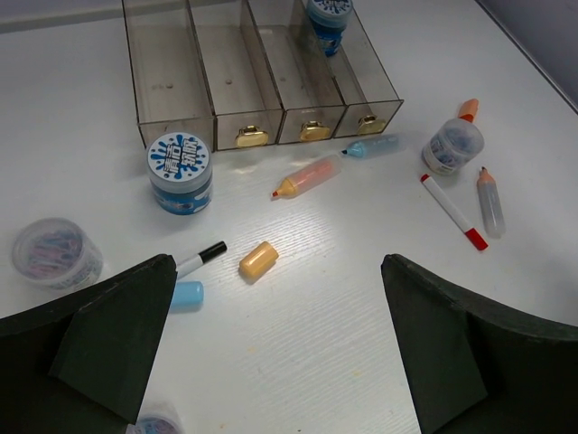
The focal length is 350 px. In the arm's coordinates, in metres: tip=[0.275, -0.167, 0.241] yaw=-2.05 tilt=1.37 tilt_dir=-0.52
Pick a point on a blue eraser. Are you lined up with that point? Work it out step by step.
Blue eraser: pixel (190, 293)
Going straight down, the gripper lands at: (242, 343)
Offset right in the image ≈ -0.055 m
Offset up in the image ≈ 0.043 m
Image right, in the arm's axes = (cos(yaw), sin(yaw)) = (cos(-2.05), sin(-2.05)) = (-0.461, -0.887)
Image up, in the arm's axes = (-sin(yaw), cos(yaw)) = (0.887, -0.461)
Move = offset right × image right + offset up × image up = -0.055 × (-0.461, -0.887) + 0.043 × (0.887, -0.461) = (0.063, 0.029) m
New position = tip + move = (0.275, -0.167) + (0.063, 0.029) = (0.338, -0.138) m
Length of the move = √(0.063² + 0.029²) = 0.069 m
Lined up (within 0.02 m)? 0.069 ≥ 0.02, so no
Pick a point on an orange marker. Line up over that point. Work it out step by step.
Orange marker: pixel (326, 167)
Going straight down, the gripper lands at: (242, 343)
Offset right in the image ≈ 0.091 m
Offset up in the image ≈ 0.209 m
Image right, in the arm's axes = (cos(yaw), sin(yaw)) = (cos(-2.05), sin(-2.05)) = (-0.461, -0.887)
Image up, in the arm's axes = (-sin(yaw), cos(yaw)) = (0.887, -0.461)
Move = offset right × image right + offset up × image up = 0.091 × (-0.461, -0.887) + 0.209 × (0.887, -0.461) = (0.143, -0.177) m
New position = tip + move = (0.275, -0.167) + (0.143, -0.177) = (0.418, -0.344) m
Length of the move = √(0.143² + (-0.177)²) = 0.228 m
Lined up to begin with (within 0.02 m)? 0.228 ≥ 0.02, so no
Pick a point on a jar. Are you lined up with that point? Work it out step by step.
Jar: pixel (179, 167)
Going straight down, the gripper lands at: (242, 343)
Offset right in the image ≈ -0.074 m
Offset up in the image ≈ 0.147 m
Image right, in the arm's axes = (cos(yaw), sin(yaw)) = (cos(-2.05), sin(-2.05)) = (-0.461, -0.887)
Image up, in the arm's axes = (-sin(yaw), cos(yaw)) = (0.887, -0.461)
Move = offset right × image right + offset up × image up = -0.074 × (-0.461, -0.887) + 0.147 × (0.887, -0.461) = (0.165, -0.002) m
New position = tip + move = (0.275, -0.167) + (0.165, -0.002) = (0.440, -0.169) m
Length of the move = √(0.165² + (-0.002)²) = 0.165 m
Lined up (within 0.02 m)? 0.165 ≥ 0.02, so no
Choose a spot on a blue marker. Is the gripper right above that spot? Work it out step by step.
Blue marker: pixel (368, 148)
Going straight down, the gripper lands at: (242, 343)
Offset right in the image ≈ 0.149 m
Offset up in the image ≈ 0.247 m
Image right, in the arm's axes = (cos(yaw), sin(yaw)) = (cos(-2.05), sin(-2.05)) = (-0.461, -0.887)
Image up, in the arm's axes = (-sin(yaw), cos(yaw)) = (0.887, -0.461)
Move = offset right × image right + offset up × image up = 0.149 × (-0.461, -0.887) + 0.247 × (0.887, -0.461) = (0.150, -0.246) m
New position = tip + move = (0.275, -0.167) + (0.150, -0.246) = (0.425, -0.413) m
Length of the move = √(0.150² + (-0.246)²) = 0.288 m
Lined up (within 0.02 m)? 0.288 ≥ 0.02, so no
